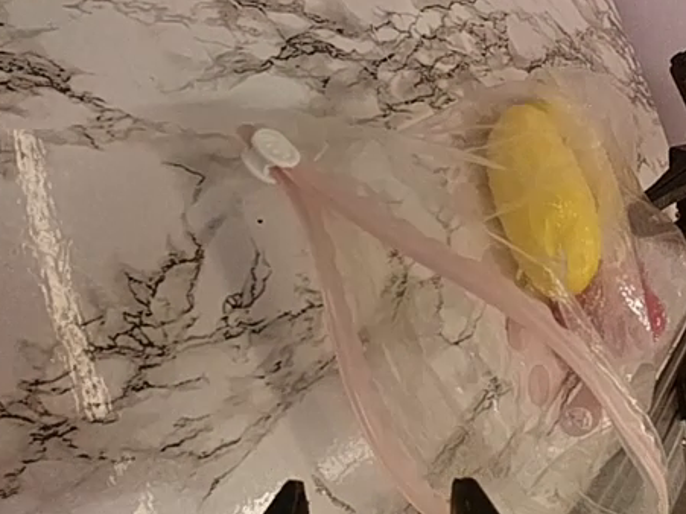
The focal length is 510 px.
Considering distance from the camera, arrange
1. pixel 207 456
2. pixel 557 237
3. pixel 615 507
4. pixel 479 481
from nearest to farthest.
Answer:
pixel 207 456
pixel 479 481
pixel 557 237
pixel 615 507

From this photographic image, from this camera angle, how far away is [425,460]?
0.224m

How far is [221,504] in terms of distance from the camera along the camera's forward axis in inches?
6.43

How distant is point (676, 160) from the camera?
31.4cm

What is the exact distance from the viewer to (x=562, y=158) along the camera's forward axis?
28.1cm

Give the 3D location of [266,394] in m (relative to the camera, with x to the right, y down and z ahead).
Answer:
(-0.028, 0.051, 0.184)

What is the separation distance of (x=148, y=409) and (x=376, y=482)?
0.103 meters

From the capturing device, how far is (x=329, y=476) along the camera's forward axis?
19.2 cm

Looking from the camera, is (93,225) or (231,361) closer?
(93,225)

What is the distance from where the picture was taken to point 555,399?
0.981 ft

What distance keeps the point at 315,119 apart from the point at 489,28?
0.203 m

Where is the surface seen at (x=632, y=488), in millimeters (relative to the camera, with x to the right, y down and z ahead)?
(236, 196, 350)

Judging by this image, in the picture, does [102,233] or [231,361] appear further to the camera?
[231,361]

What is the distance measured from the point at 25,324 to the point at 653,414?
494 mm

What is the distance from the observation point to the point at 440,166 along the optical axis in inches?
10.74

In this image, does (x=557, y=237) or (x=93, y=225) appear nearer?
(x=93, y=225)

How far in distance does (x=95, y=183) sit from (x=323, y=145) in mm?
103

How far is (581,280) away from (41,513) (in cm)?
28.6

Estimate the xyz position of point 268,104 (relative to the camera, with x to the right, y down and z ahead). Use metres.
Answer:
(-0.032, -0.065, 0.210)

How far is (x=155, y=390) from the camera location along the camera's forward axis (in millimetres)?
159

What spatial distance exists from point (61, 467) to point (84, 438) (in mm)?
12

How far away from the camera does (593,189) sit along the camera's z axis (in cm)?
28.7

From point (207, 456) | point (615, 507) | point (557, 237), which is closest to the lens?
point (207, 456)
